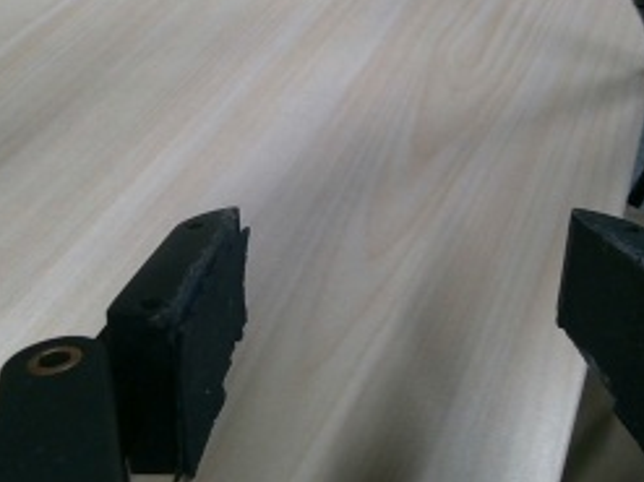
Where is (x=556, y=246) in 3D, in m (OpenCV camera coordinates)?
(0.074, 0.002, 0.175)

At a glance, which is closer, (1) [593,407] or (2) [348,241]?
(2) [348,241]

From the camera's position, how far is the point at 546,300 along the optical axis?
0.543 ft

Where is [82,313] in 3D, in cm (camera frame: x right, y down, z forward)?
(-6.6, 2.0, 16.1)

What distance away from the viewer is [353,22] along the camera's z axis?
229 millimetres

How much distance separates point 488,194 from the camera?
18.5cm

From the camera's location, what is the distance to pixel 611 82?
0.215 meters

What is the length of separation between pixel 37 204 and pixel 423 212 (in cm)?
12.0

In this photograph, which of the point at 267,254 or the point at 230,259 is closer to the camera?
the point at 230,259

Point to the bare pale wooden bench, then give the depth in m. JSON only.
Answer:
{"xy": [194, 97], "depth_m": 0.204}

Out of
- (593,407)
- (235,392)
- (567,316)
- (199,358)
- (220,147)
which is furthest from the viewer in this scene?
(593,407)

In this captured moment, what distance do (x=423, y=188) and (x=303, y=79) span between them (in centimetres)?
6.4

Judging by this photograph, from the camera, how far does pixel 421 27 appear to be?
229 mm

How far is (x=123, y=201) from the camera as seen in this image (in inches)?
7.12

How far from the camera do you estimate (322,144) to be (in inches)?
7.67

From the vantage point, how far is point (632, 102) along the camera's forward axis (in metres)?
0.209

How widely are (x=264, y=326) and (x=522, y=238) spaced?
0.085 meters

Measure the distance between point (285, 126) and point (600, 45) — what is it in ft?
0.456
